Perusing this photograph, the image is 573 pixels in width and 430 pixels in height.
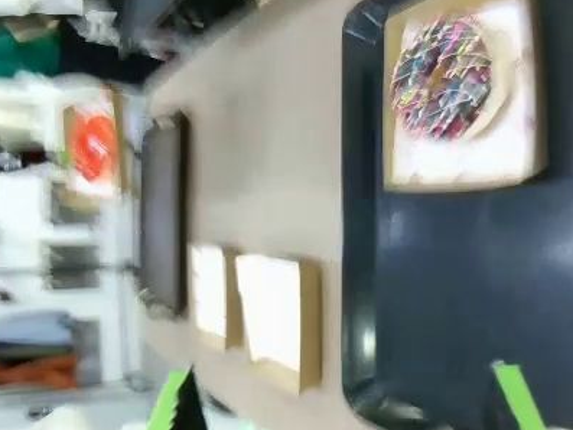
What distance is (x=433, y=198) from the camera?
1.302 ft

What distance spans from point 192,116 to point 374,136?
482mm

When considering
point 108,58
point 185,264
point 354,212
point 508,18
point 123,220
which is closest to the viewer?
point 508,18

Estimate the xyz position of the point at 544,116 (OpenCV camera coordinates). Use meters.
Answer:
(0.165, -0.065, 0.305)

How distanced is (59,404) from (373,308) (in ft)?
13.512

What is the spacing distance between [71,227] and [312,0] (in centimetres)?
384.9

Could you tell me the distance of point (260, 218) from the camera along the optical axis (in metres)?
0.654

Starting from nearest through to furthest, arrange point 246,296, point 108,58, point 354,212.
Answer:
point 354,212 → point 246,296 → point 108,58

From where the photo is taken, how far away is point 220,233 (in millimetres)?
763

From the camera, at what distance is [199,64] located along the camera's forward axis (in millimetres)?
852

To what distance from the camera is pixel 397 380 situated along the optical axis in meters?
0.430

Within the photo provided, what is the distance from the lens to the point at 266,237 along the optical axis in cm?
64.4

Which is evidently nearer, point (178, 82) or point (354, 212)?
point (354, 212)

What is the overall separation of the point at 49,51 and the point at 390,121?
8.568ft

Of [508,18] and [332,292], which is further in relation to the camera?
[332,292]

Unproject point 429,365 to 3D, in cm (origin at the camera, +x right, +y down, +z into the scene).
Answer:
(11.4, 12.1, 39.8)

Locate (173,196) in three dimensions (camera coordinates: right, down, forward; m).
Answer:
(-0.195, -0.032, 0.894)

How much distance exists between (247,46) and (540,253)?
1.684 feet

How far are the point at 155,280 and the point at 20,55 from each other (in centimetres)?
202.8

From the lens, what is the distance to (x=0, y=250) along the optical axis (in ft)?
12.051

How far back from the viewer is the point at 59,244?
3.914 metres

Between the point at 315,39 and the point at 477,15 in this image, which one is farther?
the point at 315,39

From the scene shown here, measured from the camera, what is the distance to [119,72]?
2.707m
